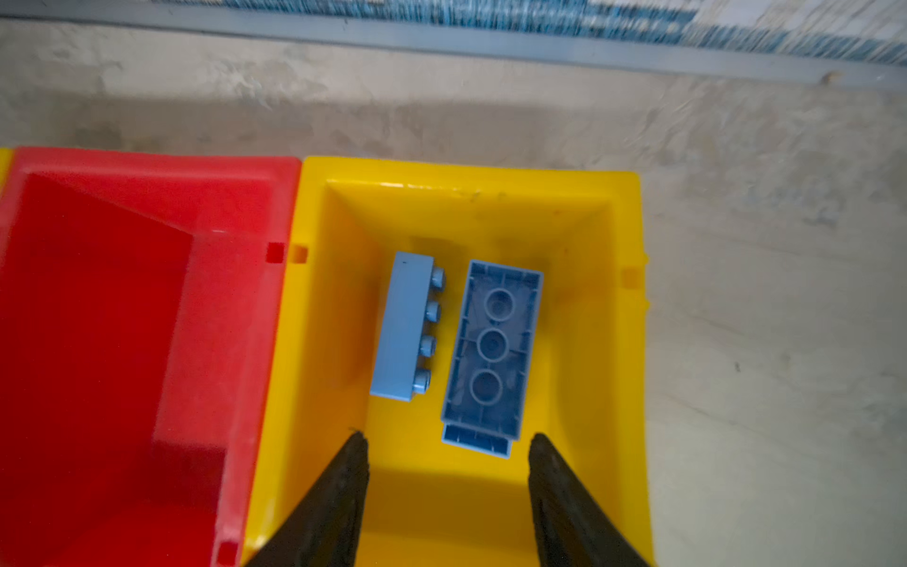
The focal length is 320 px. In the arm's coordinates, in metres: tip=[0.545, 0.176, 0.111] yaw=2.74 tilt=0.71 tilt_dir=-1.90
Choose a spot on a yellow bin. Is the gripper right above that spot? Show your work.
Yellow bin: at (449, 512)
Where the gripper would land: (457, 431)
Error right in the image: about -0.006 m
Error up in the image: about -0.040 m
Image right, in the arm's axes = (cos(yaw), sin(yaw)) = (cos(2.74), sin(2.74)) = (-0.920, 0.391)
Image up, in the arm's axes = (-sin(yaw), cos(yaw)) = (-0.391, -0.920)
Move = error right * image right + error up * image up = -0.006 * (-0.920, 0.391) + (-0.040) * (-0.391, -0.920) = (0.021, 0.034) m
New position = tip + move = (0.545, 0.176) + (0.021, 0.034) = (0.566, 0.210) m
Distance to move = sqrt(0.021^2 + 0.034^2) = 0.040 m
Lined up (within 0.02 m)? 0.040 >= 0.02, so no
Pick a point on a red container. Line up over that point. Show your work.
Red container: at (143, 244)
Where the gripper would land: (457, 431)
Error right in the image: about -0.166 m
Error up in the image: about 0.084 m
Image right, in the arm's axes = (cos(yaw), sin(yaw)) = (cos(2.74), sin(2.74)) = (-0.920, 0.391)
Image up, in the arm's axes = (-sin(yaw), cos(yaw)) = (-0.391, -0.920)
Move = error right * image right + error up * image up = -0.166 * (-0.920, 0.391) + 0.084 * (-0.391, -0.920) = (0.120, -0.142) m
New position = tip + move = (0.545, 0.176) + (0.120, -0.142) = (0.665, 0.034) m
Distance to move = sqrt(0.120^2 + (-0.142)^2) = 0.186 m
Lined up before the move (within 0.02 m)? 0.186 >= 0.02, so no
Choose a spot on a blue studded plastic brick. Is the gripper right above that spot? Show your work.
Blue studded plastic brick: at (401, 376)
Where the gripper would land: (457, 431)
Error right in the image: about -0.026 m
Error up in the image: about 0.022 m
Image right, in the arm's axes = (cos(yaw), sin(yaw)) = (cos(2.74), sin(2.74)) = (-0.920, 0.391)
Image up, in the arm's axes = (-sin(yaw), cos(yaw)) = (-0.391, -0.920)
Move = error right * image right + error up * image up = -0.026 * (-0.920, 0.391) + 0.022 * (-0.391, -0.920) = (0.015, -0.030) m
New position = tip + move = (0.545, 0.176) + (0.015, -0.030) = (0.560, 0.146) m
Distance to move = sqrt(0.015^2 + (-0.030)^2) = 0.034 m
Lined up (within 0.02 m)? 0.034 >= 0.02, so no
